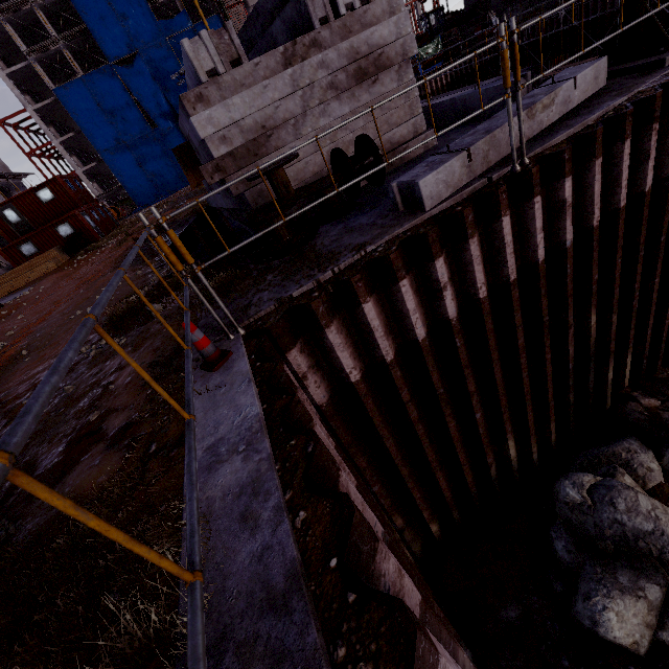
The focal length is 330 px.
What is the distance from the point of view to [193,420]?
1291 millimetres

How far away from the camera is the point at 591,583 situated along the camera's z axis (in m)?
4.66

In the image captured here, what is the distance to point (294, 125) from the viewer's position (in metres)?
5.56

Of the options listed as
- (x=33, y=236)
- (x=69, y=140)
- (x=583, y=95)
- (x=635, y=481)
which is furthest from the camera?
(x=69, y=140)

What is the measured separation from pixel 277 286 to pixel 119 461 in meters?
2.40

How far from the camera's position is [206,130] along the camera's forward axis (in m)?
5.14

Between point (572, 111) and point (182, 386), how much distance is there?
6.37 metres

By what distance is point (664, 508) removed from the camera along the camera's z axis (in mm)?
4973

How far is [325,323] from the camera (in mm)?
3627

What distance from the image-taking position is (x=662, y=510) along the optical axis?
4.91 metres

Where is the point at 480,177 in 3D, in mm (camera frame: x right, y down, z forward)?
(1870, -2017, 4289)

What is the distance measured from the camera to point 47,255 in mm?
21906

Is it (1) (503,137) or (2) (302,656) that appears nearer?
(2) (302,656)

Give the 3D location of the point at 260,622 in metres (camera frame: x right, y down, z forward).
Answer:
(-0.30, 1.18, 1.37)

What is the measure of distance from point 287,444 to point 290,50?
19.5ft

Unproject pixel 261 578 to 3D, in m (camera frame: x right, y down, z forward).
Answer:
(-0.33, 1.10, 1.50)

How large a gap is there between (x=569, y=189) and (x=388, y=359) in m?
3.11

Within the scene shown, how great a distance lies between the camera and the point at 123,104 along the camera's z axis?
45406 mm

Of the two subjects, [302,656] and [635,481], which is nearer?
[302,656]

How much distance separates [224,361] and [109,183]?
7715cm

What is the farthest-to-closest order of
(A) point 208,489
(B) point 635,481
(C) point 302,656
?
(B) point 635,481 → (A) point 208,489 → (C) point 302,656

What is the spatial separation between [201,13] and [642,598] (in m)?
64.7
